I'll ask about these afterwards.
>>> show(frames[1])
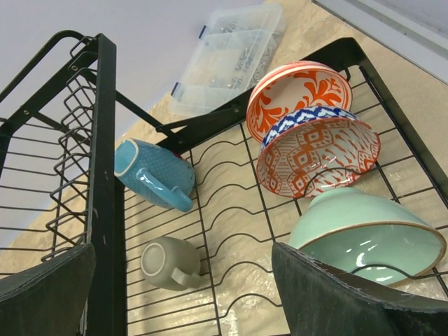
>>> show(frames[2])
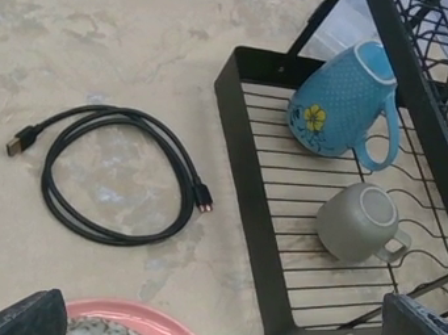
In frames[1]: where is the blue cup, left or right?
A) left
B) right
A
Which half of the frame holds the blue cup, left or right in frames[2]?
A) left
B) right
B
